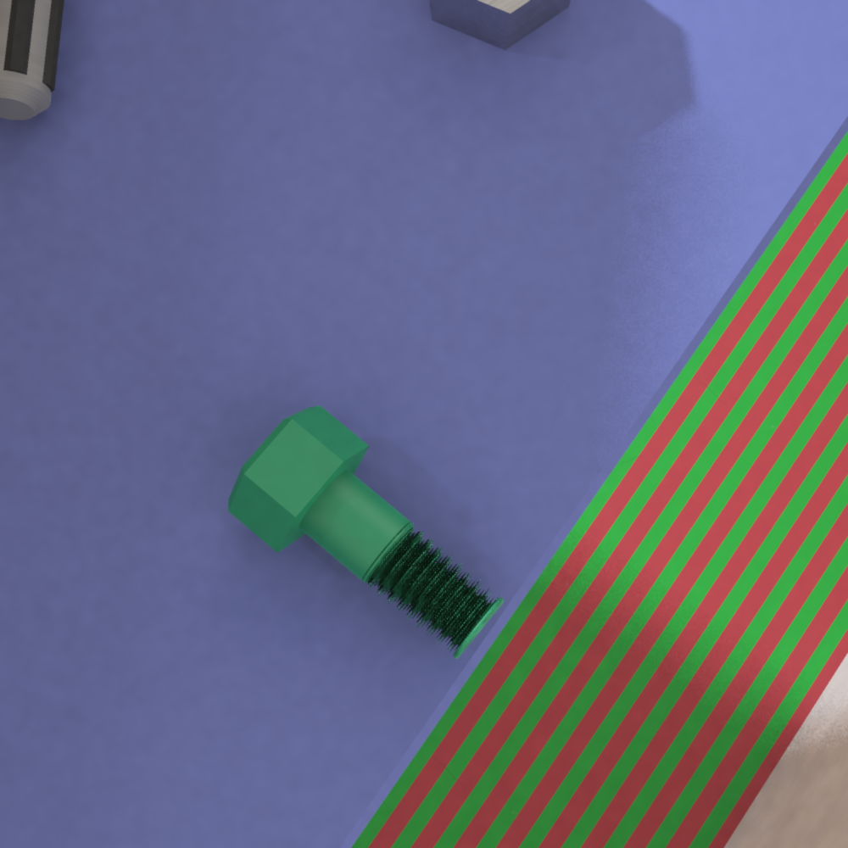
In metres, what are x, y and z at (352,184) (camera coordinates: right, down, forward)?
(-0.016, -0.054, 0.302)

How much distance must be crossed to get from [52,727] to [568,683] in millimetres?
671

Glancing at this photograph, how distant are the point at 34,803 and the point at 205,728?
0.037 metres

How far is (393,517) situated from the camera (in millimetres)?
269

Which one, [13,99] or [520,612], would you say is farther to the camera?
[520,612]

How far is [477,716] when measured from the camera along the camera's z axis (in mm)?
909

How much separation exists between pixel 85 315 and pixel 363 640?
3.71 inches

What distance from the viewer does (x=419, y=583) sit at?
26.6 cm

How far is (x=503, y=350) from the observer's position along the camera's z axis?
0.295m

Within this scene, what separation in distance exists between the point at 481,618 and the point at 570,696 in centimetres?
67.1

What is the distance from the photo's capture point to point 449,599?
26.5 centimetres

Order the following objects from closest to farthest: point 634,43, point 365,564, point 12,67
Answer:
1. point 365,564
2. point 12,67
3. point 634,43

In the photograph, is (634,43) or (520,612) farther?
(520,612)

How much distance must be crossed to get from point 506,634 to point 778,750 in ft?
0.652

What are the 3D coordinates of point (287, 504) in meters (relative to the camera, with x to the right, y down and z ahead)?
(-0.027, 0.016, 0.262)

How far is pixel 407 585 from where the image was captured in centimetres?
26.8

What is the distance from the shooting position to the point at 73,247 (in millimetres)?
299

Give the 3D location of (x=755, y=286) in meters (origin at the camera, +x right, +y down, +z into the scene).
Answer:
(0.240, -0.100, 0.974)

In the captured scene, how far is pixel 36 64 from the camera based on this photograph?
0.292 meters

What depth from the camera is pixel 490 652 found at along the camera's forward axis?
3.013 ft

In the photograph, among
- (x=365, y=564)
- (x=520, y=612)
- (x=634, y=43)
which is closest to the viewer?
(x=365, y=564)
